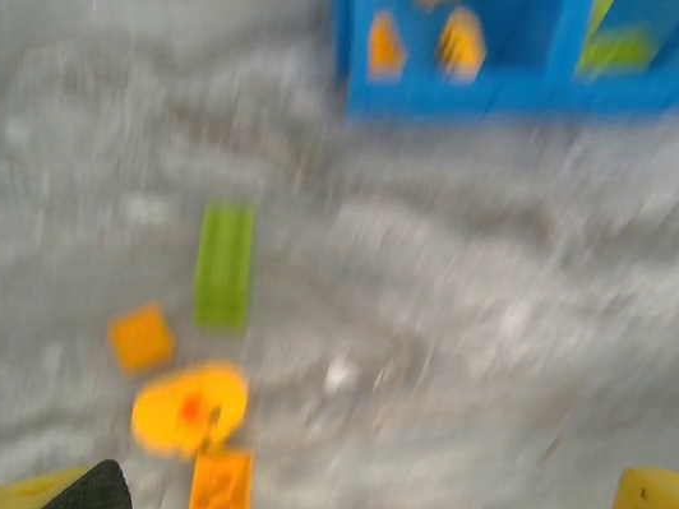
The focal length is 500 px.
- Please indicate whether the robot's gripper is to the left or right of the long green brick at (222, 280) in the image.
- right
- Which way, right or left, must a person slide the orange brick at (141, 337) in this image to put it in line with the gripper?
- right
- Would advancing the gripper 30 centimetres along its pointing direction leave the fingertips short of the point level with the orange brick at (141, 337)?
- nope
